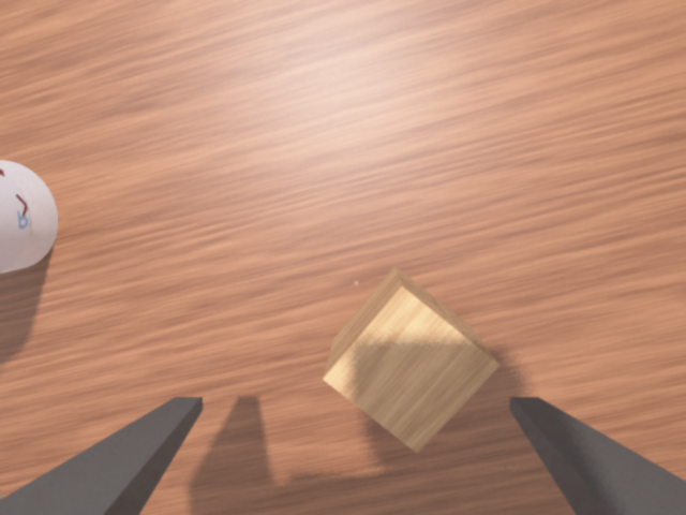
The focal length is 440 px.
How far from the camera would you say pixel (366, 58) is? About 16 centimetres.
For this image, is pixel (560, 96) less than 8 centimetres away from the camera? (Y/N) N.
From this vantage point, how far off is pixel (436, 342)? About 14 centimetres.
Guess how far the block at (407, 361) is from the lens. About 14 centimetres.
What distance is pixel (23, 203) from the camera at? About 16 centimetres.
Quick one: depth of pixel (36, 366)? About 19 centimetres.
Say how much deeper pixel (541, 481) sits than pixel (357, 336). About 4 centimetres.
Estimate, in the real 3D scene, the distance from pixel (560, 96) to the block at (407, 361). About 11 centimetres.
